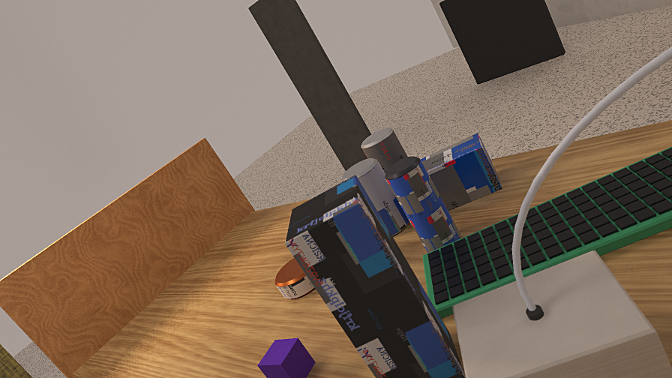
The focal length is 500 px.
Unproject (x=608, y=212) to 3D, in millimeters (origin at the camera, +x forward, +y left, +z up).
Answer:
(546, -300, -26)

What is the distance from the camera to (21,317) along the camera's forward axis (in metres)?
0.999

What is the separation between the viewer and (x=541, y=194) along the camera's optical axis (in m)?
0.679

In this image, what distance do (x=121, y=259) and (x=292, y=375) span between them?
0.718 m

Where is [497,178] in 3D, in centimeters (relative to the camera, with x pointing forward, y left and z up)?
(75.2, -24.5, 1.6)

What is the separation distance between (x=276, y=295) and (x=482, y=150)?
16.34 inches

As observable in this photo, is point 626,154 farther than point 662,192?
Yes

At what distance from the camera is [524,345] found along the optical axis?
36.4 cm

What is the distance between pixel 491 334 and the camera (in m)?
0.391

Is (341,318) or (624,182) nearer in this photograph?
(341,318)

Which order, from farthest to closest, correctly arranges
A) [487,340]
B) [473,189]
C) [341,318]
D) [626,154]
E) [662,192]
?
[473,189] > [626,154] > [662,192] > [341,318] > [487,340]

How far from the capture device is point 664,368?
12.98 inches

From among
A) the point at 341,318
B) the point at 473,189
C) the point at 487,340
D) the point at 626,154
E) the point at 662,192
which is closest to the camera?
the point at 487,340

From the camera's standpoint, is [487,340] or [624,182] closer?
[487,340]

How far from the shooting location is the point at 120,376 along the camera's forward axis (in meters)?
0.903

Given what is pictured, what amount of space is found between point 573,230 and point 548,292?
18.6 cm

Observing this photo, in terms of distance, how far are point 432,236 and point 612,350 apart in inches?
13.77

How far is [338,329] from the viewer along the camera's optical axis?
658 millimetres

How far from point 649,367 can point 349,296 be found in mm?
223

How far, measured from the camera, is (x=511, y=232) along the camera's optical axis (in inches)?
23.92

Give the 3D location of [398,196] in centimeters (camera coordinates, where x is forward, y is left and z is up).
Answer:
(66.3, -8.4, -1.1)

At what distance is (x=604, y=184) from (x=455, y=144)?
0.248 meters

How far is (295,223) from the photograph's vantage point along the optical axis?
1.459 ft
